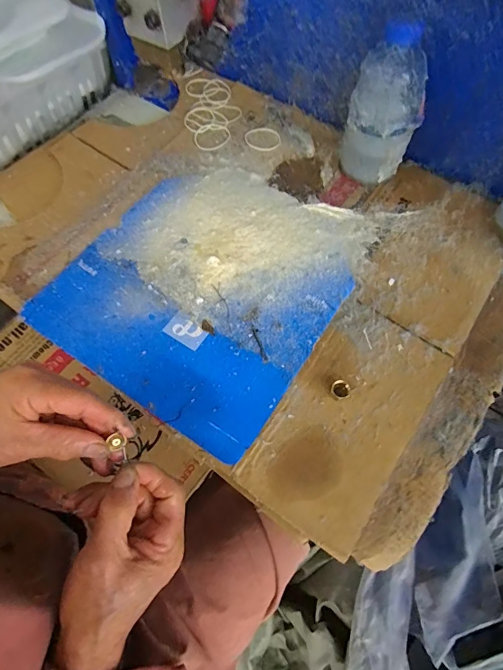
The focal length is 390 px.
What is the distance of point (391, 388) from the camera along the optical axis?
0.41 metres

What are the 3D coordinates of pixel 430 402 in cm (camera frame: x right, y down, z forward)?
(18.8, 7.2, 40.9)

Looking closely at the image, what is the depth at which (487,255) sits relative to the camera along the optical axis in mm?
481

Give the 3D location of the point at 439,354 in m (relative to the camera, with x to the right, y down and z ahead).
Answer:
(0.207, 0.022, 0.428)

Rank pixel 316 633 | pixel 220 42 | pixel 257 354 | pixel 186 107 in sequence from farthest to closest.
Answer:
pixel 316 633, pixel 186 107, pixel 257 354, pixel 220 42

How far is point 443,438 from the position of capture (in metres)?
0.40

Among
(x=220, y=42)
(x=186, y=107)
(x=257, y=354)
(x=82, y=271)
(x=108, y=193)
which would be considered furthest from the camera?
(x=186, y=107)

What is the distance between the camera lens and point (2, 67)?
19.22 inches

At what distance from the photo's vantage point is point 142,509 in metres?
0.29

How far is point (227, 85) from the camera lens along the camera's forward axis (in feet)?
2.01

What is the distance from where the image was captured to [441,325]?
0.44 meters

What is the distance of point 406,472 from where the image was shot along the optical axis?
383mm

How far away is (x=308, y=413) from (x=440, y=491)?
147mm

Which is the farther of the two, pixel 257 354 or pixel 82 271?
pixel 82 271

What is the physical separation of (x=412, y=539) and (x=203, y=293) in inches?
12.96

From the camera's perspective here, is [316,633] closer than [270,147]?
No

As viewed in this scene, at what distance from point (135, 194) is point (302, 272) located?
25.3 cm

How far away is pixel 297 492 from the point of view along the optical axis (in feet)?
1.21

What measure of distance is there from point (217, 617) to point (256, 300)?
33.3 centimetres

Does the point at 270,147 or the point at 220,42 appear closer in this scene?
the point at 220,42

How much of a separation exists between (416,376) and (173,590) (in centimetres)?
33.5

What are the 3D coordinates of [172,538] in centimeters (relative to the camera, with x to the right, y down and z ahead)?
(-5.7, 14.9, 28.4)

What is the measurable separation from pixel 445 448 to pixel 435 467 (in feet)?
0.08
